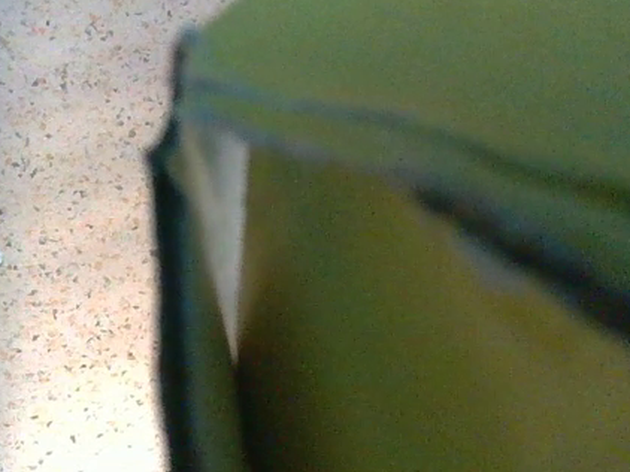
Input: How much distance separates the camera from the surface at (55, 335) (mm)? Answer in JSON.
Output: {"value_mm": 256}
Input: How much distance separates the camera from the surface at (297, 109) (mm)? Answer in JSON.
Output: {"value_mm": 158}
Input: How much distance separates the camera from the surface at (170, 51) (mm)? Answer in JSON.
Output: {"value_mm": 278}
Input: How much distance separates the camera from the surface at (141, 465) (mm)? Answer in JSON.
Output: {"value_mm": 285}
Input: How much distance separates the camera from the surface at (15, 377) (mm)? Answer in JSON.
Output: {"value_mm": 248}
